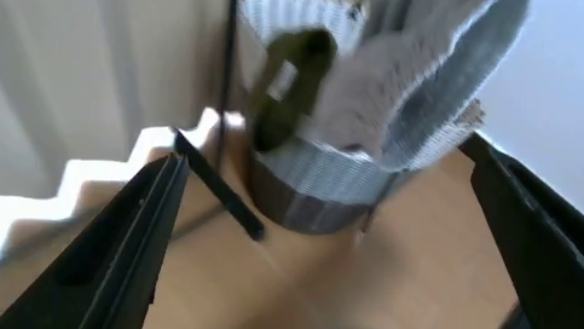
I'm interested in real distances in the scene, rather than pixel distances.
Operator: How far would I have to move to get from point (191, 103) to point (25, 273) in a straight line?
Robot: Around 52.1 cm.
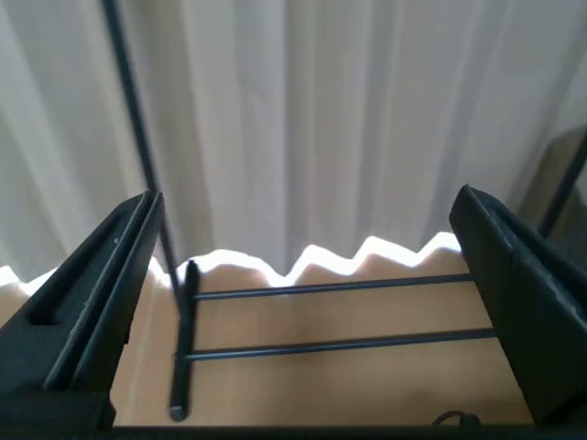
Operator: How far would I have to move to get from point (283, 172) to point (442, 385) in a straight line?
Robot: Around 55.7 cm.
